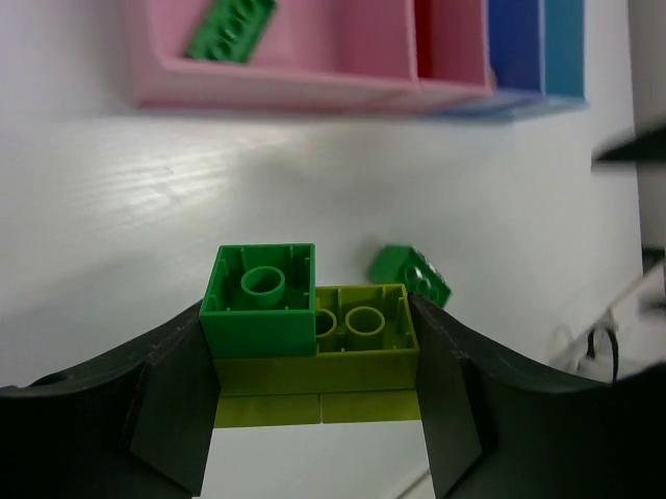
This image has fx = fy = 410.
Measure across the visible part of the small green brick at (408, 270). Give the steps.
Real span ≈ 6.2 cm
Edge pixels: (376, 259), (445, 284)
Apparent span = √((445 − 376)² + (284 − 259)²) = 73 px
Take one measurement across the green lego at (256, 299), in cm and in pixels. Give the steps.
Real span ≈ 3.7 cm
Edge pixels: (256, 246), (258, 357)
Apparent span = √((258 − 256)² + (357 − 246)²) = 111 px
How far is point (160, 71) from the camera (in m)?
0.172
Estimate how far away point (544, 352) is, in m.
0.493
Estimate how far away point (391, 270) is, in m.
0.306
